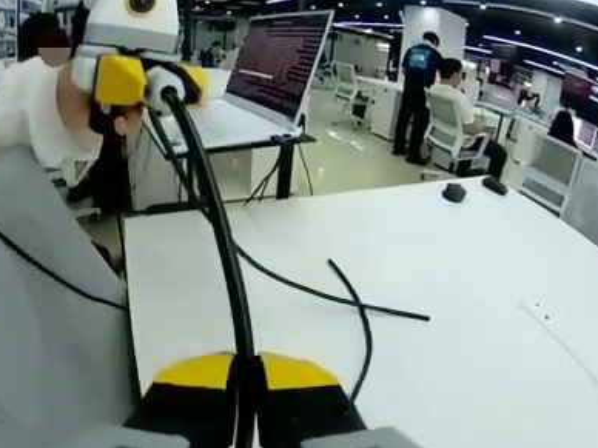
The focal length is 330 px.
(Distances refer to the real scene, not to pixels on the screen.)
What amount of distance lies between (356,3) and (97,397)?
6.268 meters

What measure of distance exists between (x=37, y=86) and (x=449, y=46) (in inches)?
247.55

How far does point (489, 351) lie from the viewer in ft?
1.232

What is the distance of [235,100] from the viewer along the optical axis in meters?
0.750

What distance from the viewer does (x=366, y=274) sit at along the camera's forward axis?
0.500m

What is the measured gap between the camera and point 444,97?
236.5cm

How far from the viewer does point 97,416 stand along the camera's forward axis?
0.216 metres

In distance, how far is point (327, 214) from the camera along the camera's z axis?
650 mm

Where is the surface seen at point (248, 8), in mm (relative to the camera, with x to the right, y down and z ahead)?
(-690, -3453, 4340)

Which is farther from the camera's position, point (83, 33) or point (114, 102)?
point (83, 33)

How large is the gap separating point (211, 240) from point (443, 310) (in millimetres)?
384

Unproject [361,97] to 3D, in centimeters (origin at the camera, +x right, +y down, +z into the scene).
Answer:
(93.5, -178.7, 436.5)

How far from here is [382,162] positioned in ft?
11.101

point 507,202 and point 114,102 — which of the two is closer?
point 114,102

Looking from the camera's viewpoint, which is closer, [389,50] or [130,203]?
[130,203]

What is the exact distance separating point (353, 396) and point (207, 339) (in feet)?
0.586

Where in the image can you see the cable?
(218,237)

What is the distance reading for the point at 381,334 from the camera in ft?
1.300

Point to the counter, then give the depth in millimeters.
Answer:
(498,331), 409 millimeters

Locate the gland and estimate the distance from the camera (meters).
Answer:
(161, 85), 0.134 meters
